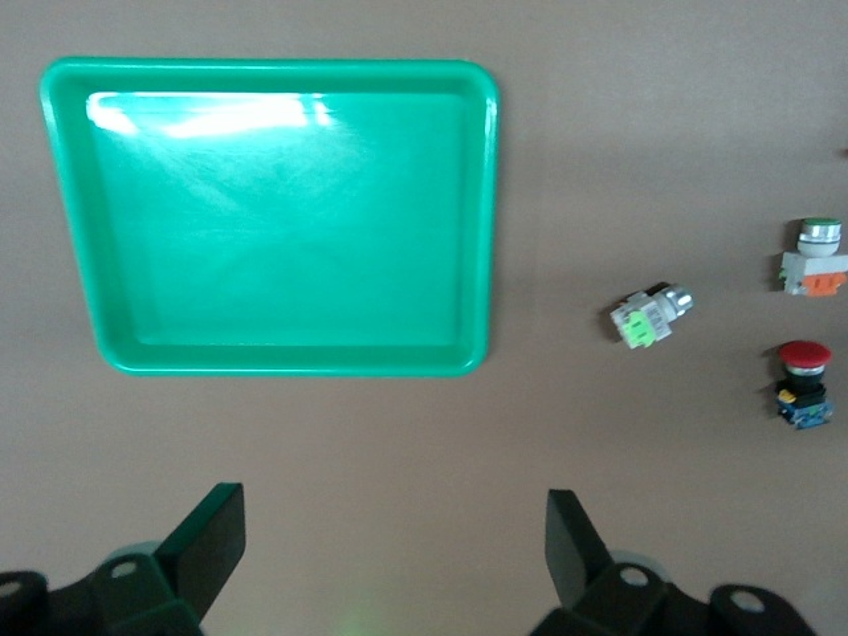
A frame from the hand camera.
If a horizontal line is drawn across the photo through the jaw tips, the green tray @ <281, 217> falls above it.
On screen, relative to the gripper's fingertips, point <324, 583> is lower.
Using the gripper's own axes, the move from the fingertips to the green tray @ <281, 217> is 113 millimeters to the left, 127 millimeters up and 276 millimeters forward.
